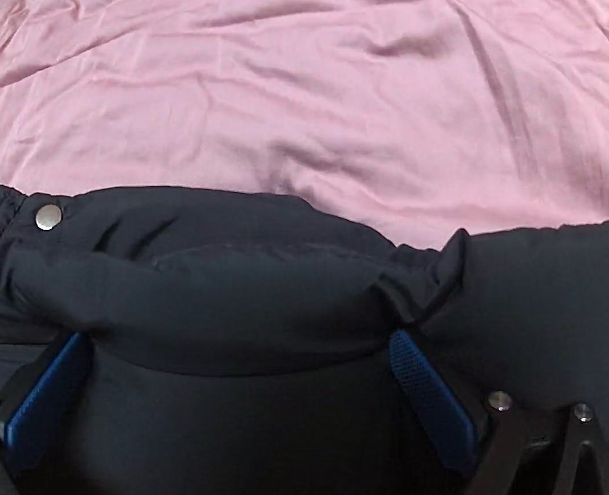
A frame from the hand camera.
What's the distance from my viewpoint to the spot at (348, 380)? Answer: 4.4 in.
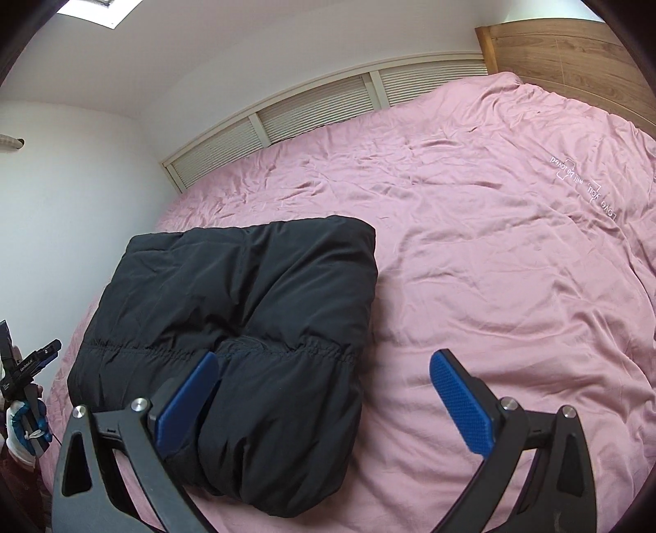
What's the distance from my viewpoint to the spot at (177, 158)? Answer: 55.3 in.
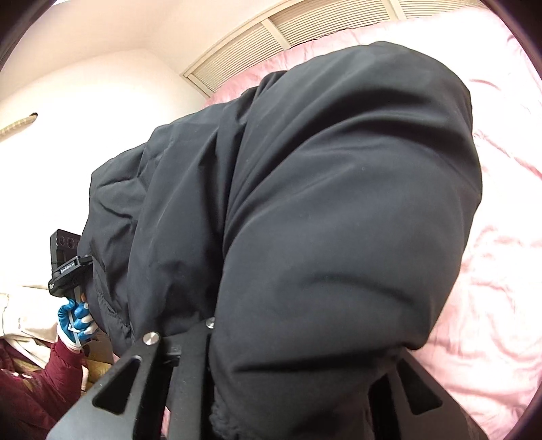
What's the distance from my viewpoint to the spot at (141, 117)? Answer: 40.2 in.
